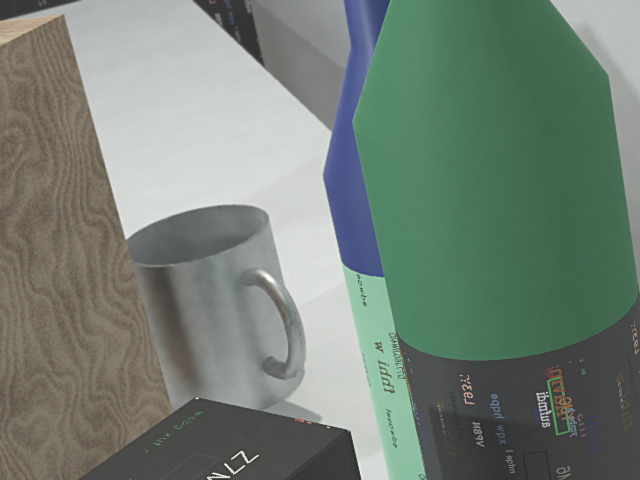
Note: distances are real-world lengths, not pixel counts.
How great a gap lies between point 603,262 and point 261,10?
1.659 m

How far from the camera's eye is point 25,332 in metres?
0.708

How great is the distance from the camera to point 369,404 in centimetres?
82.5

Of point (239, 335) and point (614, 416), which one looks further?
point (239, 335)

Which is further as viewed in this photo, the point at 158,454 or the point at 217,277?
the point at 217,277

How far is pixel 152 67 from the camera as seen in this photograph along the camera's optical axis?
1658 millimetres

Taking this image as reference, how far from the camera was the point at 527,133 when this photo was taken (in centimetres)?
47.3

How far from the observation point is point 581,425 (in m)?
0.512

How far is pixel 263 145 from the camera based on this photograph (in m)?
1.307

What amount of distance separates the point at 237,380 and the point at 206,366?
1.9 cm

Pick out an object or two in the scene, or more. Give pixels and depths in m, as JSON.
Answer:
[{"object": "mug", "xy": [219, 307], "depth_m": 0.819}]

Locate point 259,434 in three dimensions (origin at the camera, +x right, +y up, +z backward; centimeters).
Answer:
(-1.9, -6.0, -46.1)

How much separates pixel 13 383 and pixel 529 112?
0.326 metres

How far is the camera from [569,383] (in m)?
0.505

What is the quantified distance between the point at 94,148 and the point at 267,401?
0.184 m

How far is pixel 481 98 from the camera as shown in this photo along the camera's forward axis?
47.4cm

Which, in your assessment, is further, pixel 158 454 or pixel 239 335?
pixel 239 335

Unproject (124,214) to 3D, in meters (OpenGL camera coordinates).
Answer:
(-0.157, 0.021, -1.212)
